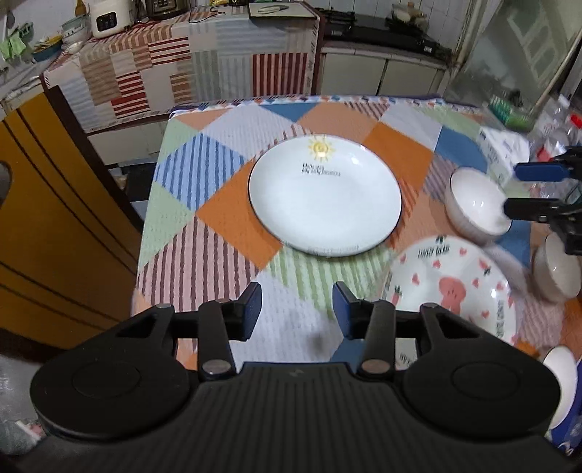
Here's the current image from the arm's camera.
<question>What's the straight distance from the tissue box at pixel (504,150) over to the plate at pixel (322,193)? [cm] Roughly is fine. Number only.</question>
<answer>39</answer>
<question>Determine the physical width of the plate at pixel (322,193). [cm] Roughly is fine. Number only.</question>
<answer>20</answer>
